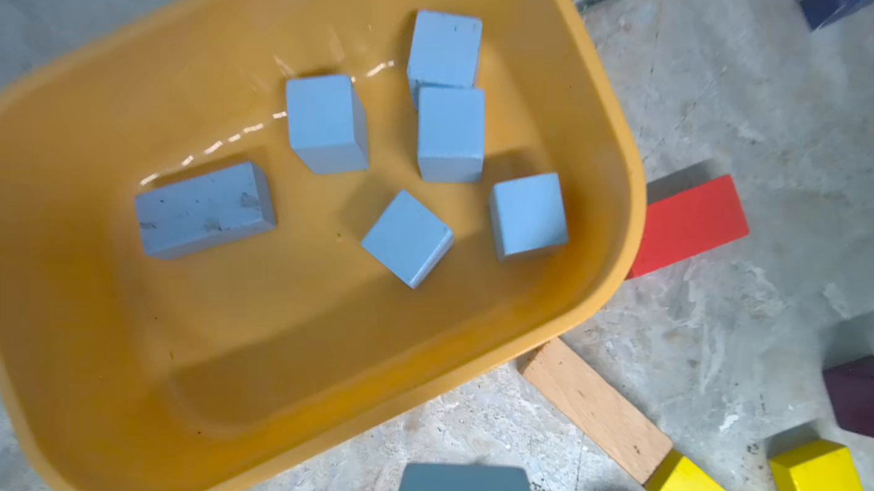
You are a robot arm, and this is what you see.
Q: Measuring in pixels up from the bottom edge of the photo, is the blue block near (215, 209) at a lesser height than the light blue cube near (326, 111)?
A: yes
B: no
A: A
Q: Would the test x > width / 2 evaluate to true for the yellow tray near (182, 376)?
A: yes
B: no
A: B
Q: In pixel coordinates where y counts downward from the top row, which of the blue block near (215, 209) or the light blue cube near (326, 111) has the smaller y value?
A: the blue block
B: the light blue cube
A: B
